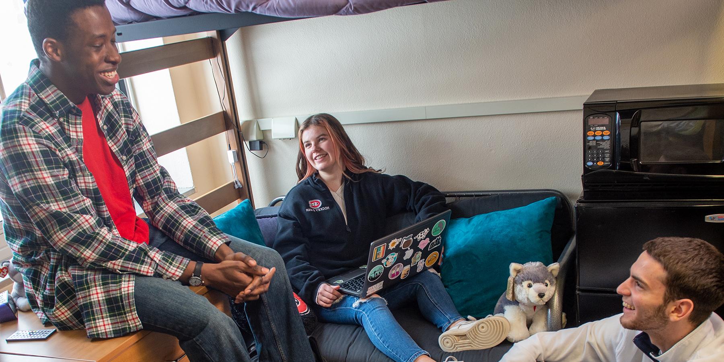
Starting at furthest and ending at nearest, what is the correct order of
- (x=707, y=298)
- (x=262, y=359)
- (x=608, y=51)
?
(x=608, y=51) → (x=262, y=359) → (x=707, y=298)

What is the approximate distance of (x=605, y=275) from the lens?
1954 millimetres

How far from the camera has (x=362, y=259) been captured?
2387 mm

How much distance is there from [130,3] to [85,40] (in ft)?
2.64

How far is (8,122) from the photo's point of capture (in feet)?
4.67

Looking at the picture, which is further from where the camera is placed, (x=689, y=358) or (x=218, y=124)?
(x=218, y=124)

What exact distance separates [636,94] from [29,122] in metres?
1.91

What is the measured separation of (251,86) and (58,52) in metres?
1.43

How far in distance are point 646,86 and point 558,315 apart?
3.35ft

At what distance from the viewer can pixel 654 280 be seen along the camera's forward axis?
1.43 metres

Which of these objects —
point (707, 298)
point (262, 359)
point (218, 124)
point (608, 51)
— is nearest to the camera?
point (707, 298)

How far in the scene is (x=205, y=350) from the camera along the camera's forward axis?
5.06 ft

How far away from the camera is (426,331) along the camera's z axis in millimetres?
2066

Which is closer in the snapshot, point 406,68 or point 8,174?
point 8,174

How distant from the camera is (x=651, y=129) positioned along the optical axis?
6.04 feet

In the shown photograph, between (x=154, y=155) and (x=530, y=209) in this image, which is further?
(x=530, y=209)

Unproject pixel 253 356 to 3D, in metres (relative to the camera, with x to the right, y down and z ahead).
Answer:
(-0.39, 0.63, 2.02)

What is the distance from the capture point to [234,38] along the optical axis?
112 inches

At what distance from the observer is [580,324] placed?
2.03 metres

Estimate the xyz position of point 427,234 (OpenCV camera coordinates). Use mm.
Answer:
(246, 199, 2094)

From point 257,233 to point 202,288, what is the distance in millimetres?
735

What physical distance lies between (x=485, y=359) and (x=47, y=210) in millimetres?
1395

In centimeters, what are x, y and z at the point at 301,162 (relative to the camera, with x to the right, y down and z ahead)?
(-28, -9, 260)
